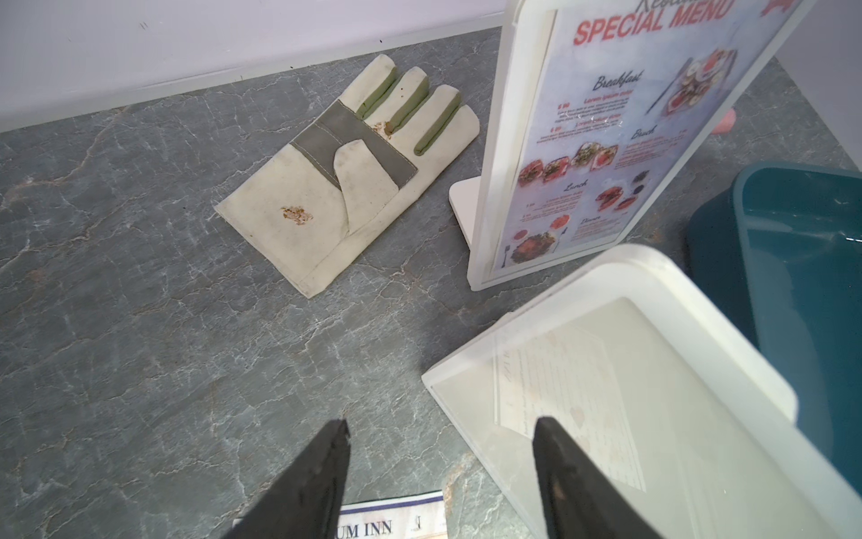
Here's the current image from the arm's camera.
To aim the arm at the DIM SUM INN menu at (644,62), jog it one hundred four millimetres right and one hundred four millimetres up.
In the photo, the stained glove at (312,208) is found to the left of the gripper.
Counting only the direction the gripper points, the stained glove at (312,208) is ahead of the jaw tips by two hundred thirty millimetres.
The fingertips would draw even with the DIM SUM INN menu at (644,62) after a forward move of one hundred thirteen millimetres.
